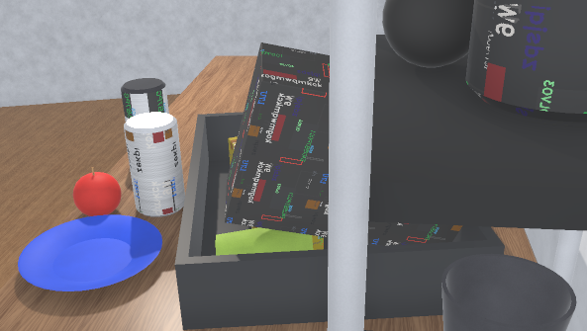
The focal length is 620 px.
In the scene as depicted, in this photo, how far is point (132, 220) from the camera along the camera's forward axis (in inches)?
29.21

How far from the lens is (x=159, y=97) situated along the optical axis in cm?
88.8

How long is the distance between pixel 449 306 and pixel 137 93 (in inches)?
23.26

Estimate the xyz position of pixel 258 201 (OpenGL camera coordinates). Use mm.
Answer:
(-32, -33, -569)

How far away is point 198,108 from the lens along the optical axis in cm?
116.3

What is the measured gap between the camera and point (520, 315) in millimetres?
472

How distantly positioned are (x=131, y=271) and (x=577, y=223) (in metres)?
0.510

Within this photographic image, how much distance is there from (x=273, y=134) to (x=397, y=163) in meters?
0.282

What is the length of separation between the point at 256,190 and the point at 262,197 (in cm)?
1.0

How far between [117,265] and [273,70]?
1.031 ft

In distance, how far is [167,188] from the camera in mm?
766

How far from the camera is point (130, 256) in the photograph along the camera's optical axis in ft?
2.265

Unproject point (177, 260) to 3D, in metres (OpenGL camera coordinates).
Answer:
(-0.106, -0.087, -0.554)

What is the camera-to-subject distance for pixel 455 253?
1.866 feet

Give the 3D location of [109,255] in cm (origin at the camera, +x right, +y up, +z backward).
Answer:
(-21.2, -10.3, -69.3)

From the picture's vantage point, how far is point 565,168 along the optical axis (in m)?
0.237

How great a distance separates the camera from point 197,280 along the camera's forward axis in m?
0.557
